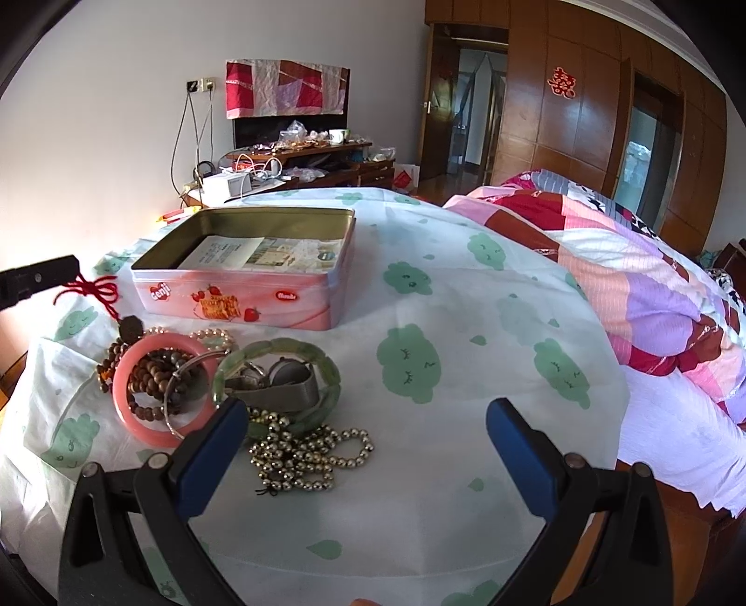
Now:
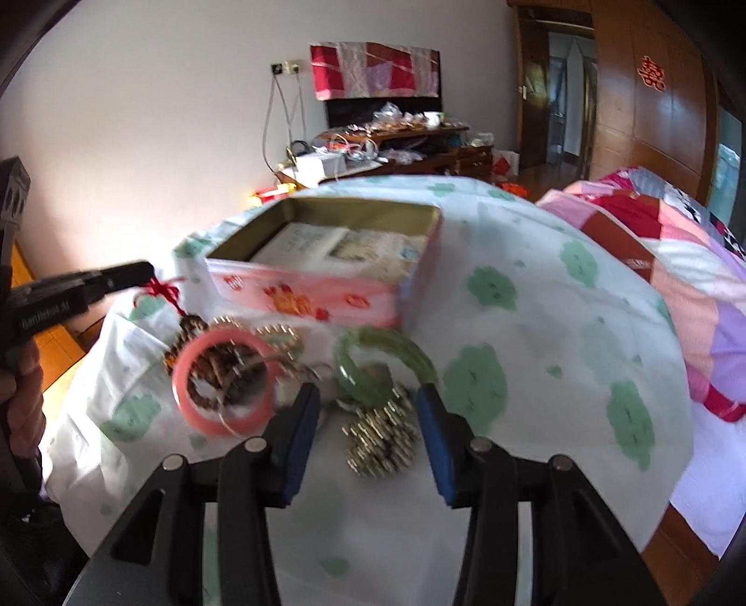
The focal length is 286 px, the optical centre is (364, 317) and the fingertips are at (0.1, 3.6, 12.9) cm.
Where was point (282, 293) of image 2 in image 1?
[210, 297]
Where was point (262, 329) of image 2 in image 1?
[193, 334]
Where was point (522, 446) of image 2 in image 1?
[464, 402]
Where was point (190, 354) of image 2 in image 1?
[126, 365]
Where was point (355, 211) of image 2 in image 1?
[270, 220]
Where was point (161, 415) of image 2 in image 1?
[101, 433]
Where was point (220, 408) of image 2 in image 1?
[165, 416]
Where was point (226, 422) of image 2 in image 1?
[175, 430]
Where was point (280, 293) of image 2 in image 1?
[208, 297]
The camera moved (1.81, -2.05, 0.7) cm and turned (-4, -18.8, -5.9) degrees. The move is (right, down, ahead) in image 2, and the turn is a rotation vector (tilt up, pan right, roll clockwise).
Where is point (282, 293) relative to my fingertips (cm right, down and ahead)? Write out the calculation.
Same point in image 1: (210, 297)
Lens distortion: too large to triangulate
Estimated depth ≈ 21.8 cm
Right of the camera ≈ -6.4 cm
Down from the camera ≈ -1.9 cm
From the fingertips = (right, down, depth) − fingertips = (-6.4, -1.9, 21.8) − (0.1, 3.6, 12.9) = (-6.5, -5.5, 8.9) cm
Would the fingertips close on that exact spot? no
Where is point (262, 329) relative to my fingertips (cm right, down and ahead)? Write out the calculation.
Same point in image 1: (193, 334)
Lens distortion: too large to triangulate
Estimated depth ≈ 21.4 cm
Right of the camera ≈ -8.0 cm
Down from the camera ≈ 1.0 cm
From the fingertips = (right, down, depth) − fingertips = (-8.0, 1.0, 21.4) − (0.1, 3.6, 12.9) = (-8.1, -2.6, 8.5) cm
Would the fingertips close on that exact spot? no
